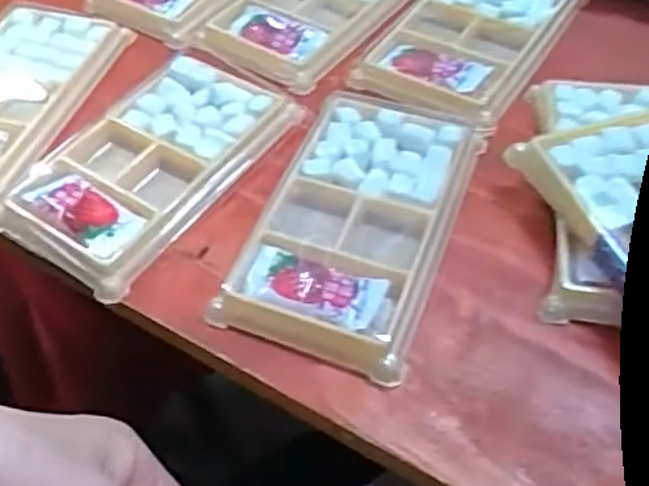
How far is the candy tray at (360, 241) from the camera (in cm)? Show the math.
Edges: (394, 103), (303, 353)
Actual size ≈ 11.5 cm
Size in pixels = sqrt((394 - 303)^2 + (353 - 103)^2) = 266 px
Focal length ≈ 730 px
Distance from the camera = focal length * actual size / size in pixels = 730 * 11.5 / 266 = 31.6 cm
